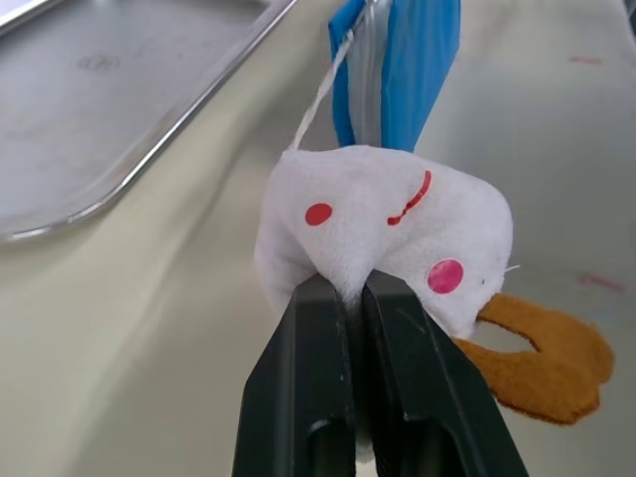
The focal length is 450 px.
Compute the depth of the spot at (272, 15) in camera coordinates. Tell me briefly. -> It's roughly 12.2 in from the lens.
distance from camera to the spot at (504, 224)? Tell me briefly. -> 4.3 in, roughly.
Guess how far the spot at (3, 124) is from the lens. Tell me briefly. -> Around 9.3 in.
Range to the spot at (117, 262)? Tell me briefly. -> Roughly 6.8 in from the viewpoint.
So how far is the spot at (272, 15) from the spot at (117, 262)? Tell me briefly. -> It comes to 8.7 in.
how far away is the spot at (267, 271) from the camera in this shot
Tell me briefly. -> Close to 4.0 in.
